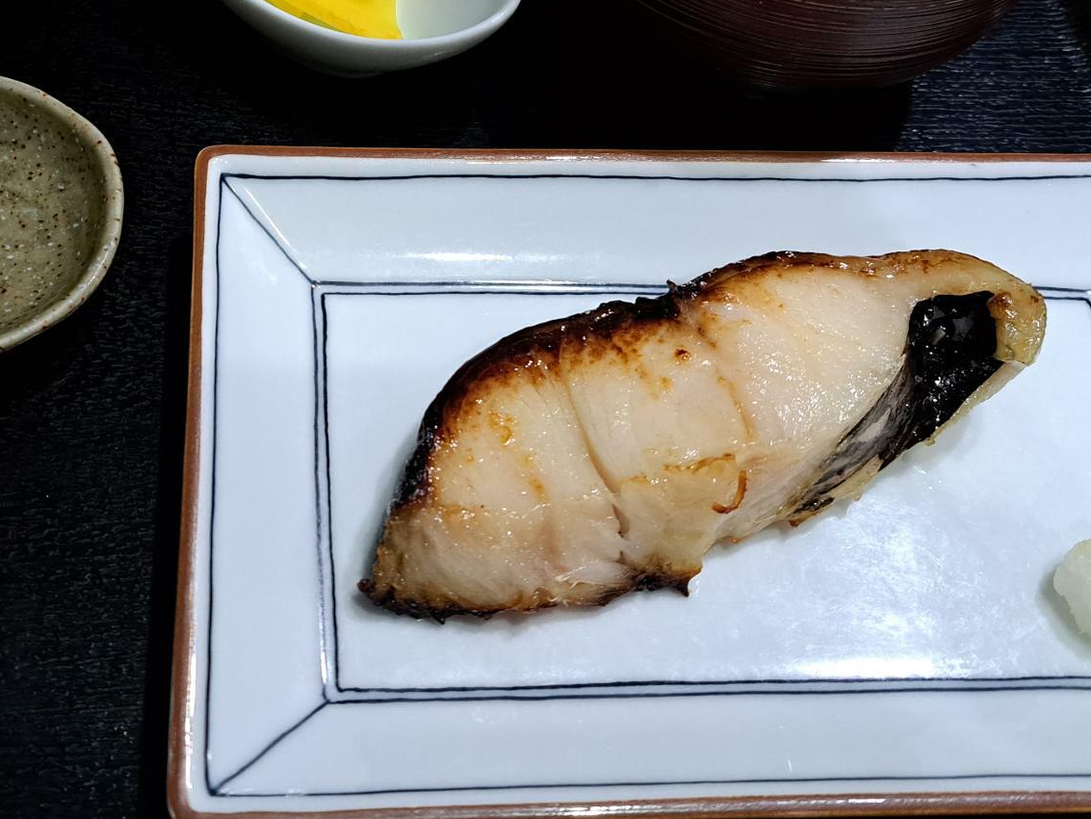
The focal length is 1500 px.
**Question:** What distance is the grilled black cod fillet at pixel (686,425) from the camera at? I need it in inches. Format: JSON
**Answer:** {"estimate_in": 10}

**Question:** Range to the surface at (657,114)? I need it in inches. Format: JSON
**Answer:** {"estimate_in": 13}

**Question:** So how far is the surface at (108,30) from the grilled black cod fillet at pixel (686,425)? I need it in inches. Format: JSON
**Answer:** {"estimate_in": 6}

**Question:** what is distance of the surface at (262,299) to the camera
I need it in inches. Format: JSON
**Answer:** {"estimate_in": 11}

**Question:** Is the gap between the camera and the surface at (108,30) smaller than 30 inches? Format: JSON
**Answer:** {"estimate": true}

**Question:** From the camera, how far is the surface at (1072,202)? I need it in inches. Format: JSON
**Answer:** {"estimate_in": 12}

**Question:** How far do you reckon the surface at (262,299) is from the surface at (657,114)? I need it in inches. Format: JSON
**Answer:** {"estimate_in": 4}

